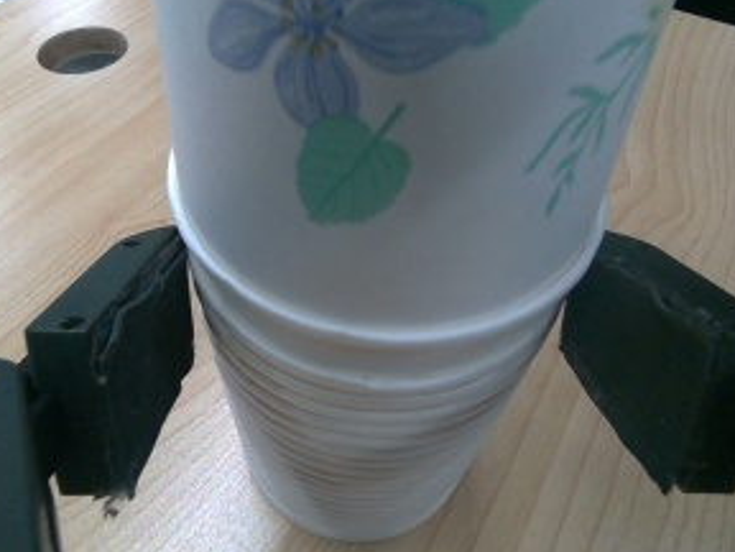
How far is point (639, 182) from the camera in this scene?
0.854ft

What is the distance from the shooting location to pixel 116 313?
7.5 cm

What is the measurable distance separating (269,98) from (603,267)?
0.201ft

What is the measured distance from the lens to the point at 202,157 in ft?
0.207

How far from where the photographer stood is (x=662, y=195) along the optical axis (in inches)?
10.09

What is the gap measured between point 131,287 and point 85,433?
0.069ft

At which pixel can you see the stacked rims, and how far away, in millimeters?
[366,435], 85 millimeters

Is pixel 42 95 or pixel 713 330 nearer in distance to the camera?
pixel 713 330

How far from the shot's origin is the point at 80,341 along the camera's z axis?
0.224ft

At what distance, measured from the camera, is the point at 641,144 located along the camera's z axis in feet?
0.913

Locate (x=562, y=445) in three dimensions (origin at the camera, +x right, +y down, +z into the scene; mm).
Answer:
(62, 54, 180)

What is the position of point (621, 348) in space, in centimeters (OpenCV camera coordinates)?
(3.9, 1.1, 8.7)

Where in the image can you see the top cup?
[404, 118]

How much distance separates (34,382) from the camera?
0.070 meters

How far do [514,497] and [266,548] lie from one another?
0.245 feet

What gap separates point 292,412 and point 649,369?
0.175 ft

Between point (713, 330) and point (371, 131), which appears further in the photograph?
point (713, 330)

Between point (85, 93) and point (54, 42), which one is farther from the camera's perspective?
point (54, 42)

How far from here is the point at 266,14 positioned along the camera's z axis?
4.7cm
